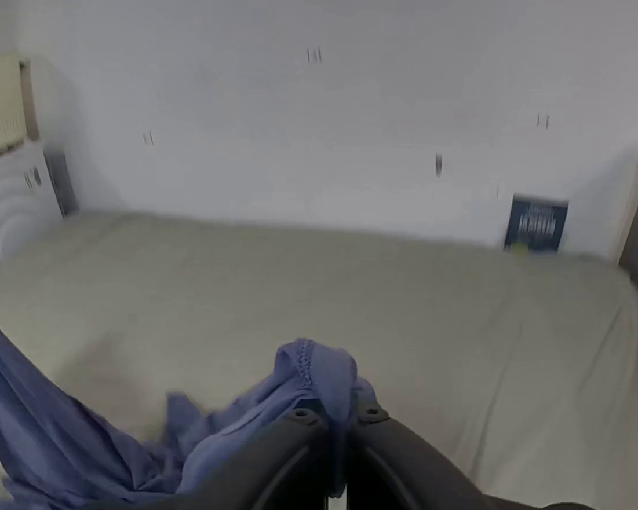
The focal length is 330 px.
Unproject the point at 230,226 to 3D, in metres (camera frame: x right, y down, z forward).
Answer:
(-0.264, -0.084, 0.953)

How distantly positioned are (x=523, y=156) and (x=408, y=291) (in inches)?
19.50

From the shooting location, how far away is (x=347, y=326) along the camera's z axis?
0.56m

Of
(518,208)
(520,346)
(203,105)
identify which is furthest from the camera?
(203,105)

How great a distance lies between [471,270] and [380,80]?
52.2cm

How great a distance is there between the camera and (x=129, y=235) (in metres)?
0.94

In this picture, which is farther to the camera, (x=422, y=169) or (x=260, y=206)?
(x=260, y=206)

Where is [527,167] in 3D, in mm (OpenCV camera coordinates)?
(551, -236, 738)

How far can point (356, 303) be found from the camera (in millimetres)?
623

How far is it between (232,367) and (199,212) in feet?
2.52

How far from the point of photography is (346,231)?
0.90 m

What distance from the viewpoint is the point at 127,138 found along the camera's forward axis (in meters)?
1.07

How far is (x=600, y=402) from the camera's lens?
342 mm

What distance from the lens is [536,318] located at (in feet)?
1.73

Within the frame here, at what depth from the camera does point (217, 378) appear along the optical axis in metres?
0.48

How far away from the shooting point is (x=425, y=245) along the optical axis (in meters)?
0.80

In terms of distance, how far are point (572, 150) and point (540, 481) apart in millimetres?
793

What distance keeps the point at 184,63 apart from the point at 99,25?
0.48 metres

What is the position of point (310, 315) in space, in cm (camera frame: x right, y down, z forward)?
(-1.5, 11.1, 59.9)

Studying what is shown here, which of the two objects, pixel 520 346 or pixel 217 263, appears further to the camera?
pixel 217 263

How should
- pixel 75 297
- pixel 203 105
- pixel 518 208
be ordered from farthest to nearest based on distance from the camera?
pixel 203 105, pixel 518 208, pixel 75 297

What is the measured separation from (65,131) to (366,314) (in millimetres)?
1528

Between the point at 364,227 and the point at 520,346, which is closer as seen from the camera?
the point at 520,346
